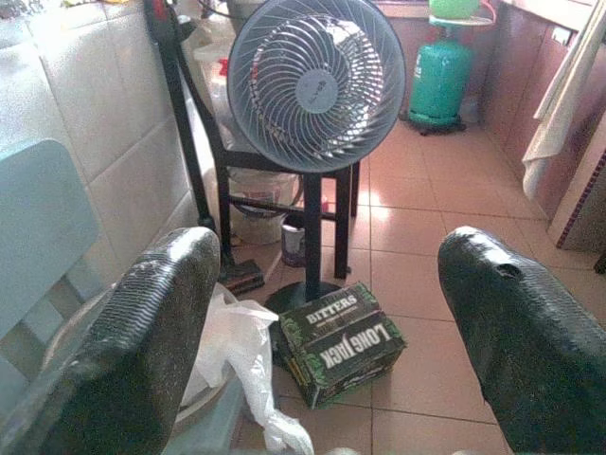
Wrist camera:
I'd like to know how much farther the surface at <565, 235> is than the surface at <49, 57> from where the camera is.
64.5 centimetres
Camera-to-surface at <570, 318> range?
6.1 centimetres
Please tell me whether the surface at <406, 352> or the surface at <256, 52> is farther from the camera.
the surface at <406, 352>
